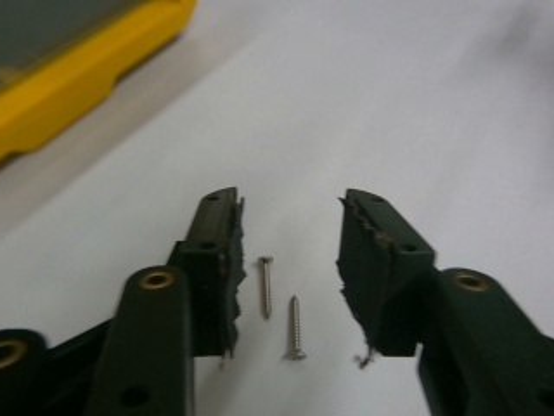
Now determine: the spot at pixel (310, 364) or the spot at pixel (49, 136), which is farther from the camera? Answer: the spot at pixel (49, 136)
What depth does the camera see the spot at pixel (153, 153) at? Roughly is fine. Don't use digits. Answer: one hundred eighty millimetres
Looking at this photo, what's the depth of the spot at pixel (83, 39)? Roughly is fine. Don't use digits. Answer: one hundred seventy-nine millimetres
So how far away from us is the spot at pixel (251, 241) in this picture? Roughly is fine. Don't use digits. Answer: one hundred sixty-three millimetres
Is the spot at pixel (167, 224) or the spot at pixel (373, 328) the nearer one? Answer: the spot at pixel (373, 328)
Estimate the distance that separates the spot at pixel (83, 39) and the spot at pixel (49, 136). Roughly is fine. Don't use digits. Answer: fifty-one millimetres
